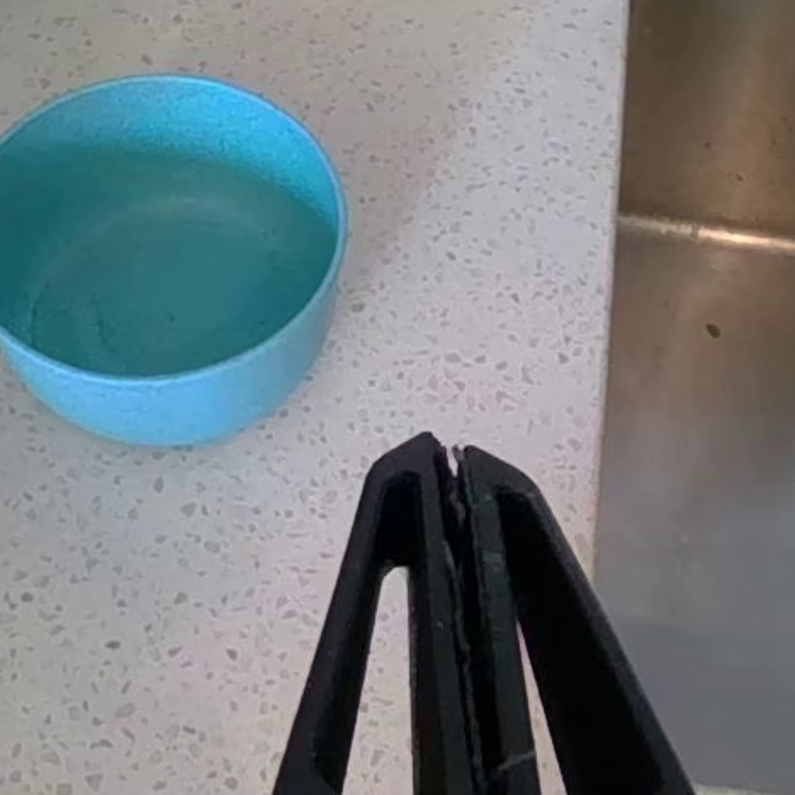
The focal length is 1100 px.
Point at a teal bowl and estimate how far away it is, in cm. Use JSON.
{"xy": [150, 211], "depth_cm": 38.8}
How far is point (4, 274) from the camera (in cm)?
35.8
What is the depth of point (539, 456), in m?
0.37
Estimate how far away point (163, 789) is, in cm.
31.9
